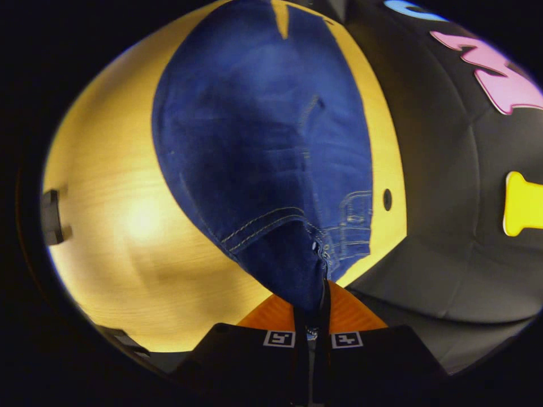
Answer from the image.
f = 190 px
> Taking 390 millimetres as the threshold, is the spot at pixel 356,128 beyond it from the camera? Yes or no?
no
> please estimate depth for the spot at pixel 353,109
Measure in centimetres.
approx. 26.4 centimetres
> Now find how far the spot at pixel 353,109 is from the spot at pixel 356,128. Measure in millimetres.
approx. 44 millimetres
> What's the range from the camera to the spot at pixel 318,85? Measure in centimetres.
approx. 21.2 centimetres
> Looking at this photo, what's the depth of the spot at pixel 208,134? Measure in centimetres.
approx. 14.7 centimetres
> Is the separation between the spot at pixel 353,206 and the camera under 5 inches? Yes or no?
no
